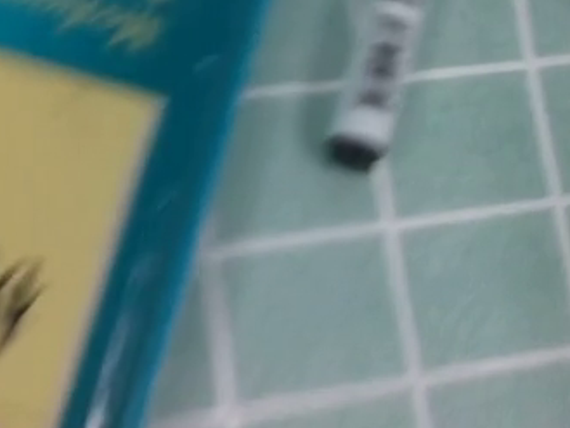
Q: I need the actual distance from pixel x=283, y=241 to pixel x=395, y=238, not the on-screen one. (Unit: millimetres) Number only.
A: 29
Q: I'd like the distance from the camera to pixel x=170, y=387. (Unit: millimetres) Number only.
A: 258
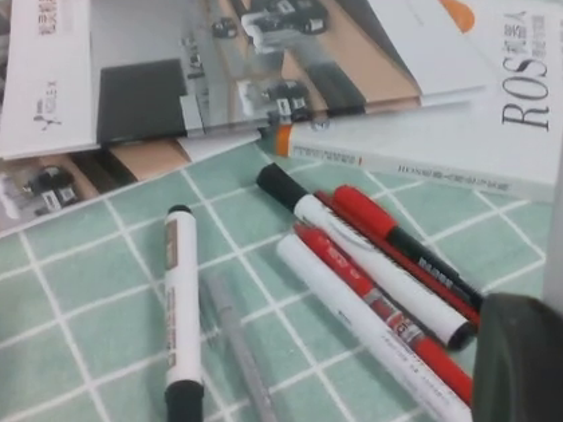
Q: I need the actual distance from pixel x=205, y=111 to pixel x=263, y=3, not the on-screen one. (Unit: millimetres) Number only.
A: 119
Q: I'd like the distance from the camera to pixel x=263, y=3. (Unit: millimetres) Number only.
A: 543
